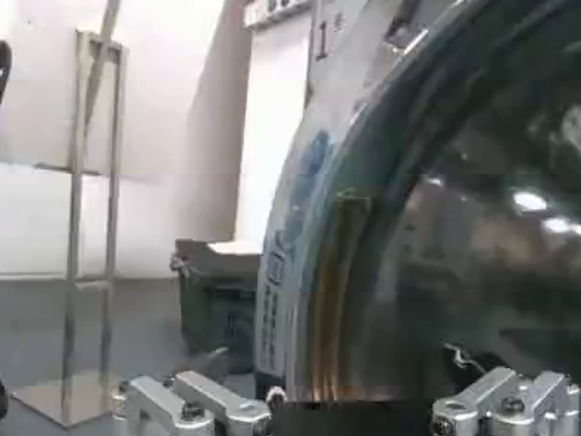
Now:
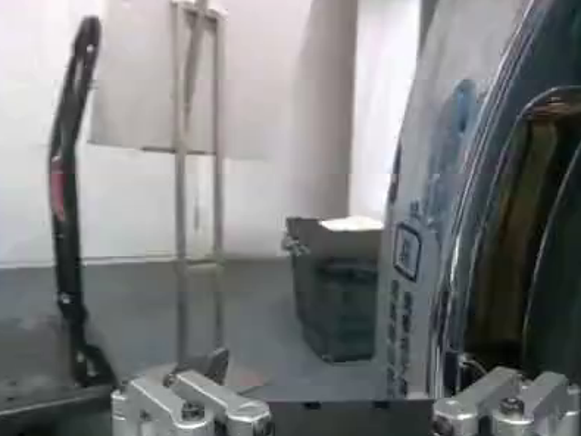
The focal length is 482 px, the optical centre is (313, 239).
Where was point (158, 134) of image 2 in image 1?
[53, 153]
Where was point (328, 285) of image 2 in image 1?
[215, 304]
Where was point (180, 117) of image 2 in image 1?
[78, 138]
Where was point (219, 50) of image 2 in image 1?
[121, 80]
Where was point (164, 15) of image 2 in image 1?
[68, 42]
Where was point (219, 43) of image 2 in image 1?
[121, 73]
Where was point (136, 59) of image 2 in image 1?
[35, 80]
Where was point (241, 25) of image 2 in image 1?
[144, 58]
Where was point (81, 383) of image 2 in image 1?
out of view
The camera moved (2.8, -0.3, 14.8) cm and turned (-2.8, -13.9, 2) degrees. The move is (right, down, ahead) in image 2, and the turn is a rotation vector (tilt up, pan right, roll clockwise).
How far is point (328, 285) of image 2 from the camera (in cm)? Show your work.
In image 1: (215, 304)
Lens distortion: small
Corrected for the turn = (215, 304) rotated by (2.8, 13.9, -2) degrees = (335, 280)
Parallax in x = 335 - 328 = 7 px, too small to triangulate
Estimated depth ~ 151.0 cm
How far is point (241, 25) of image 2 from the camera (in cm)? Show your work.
In image 1: (144, 58)
Lens distortion: small
Corrected for the turn = (144, 58) rotated by (2.8, 13.9, -2) degrees = (259, 45)
Parallax in y = 45 - 25 = 20 px
Pixels from centre = 45 - 239 = -194 px
Depth = (focal length * move down - pixels from centre * move ahead) / parallax = (482 * (-0.3) - (-194) * 14.8) / 20 = (-144.6 - (-2871.2)) / 20 = 2726.6 / 20 = 136.3 cm
